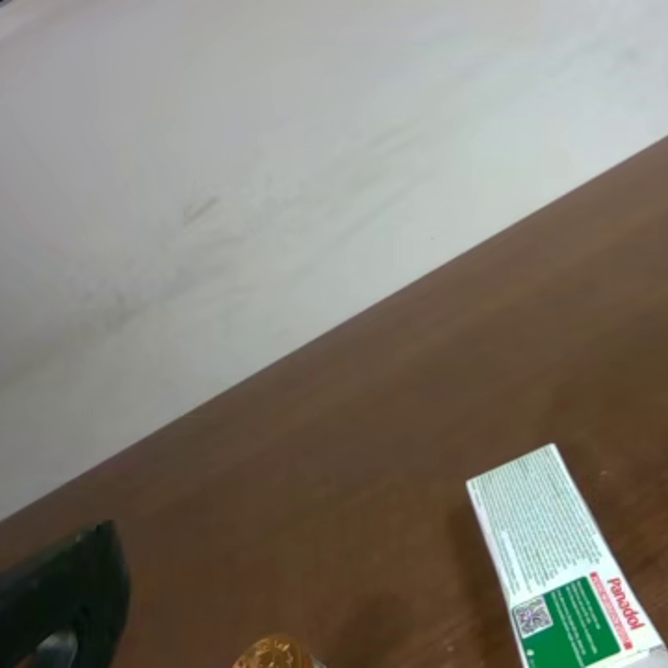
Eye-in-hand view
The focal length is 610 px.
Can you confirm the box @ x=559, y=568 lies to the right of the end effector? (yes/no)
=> yes
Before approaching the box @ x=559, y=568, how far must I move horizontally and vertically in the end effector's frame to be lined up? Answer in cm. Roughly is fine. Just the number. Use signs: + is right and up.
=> 6, -13
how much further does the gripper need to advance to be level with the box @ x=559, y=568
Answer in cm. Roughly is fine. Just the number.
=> 11
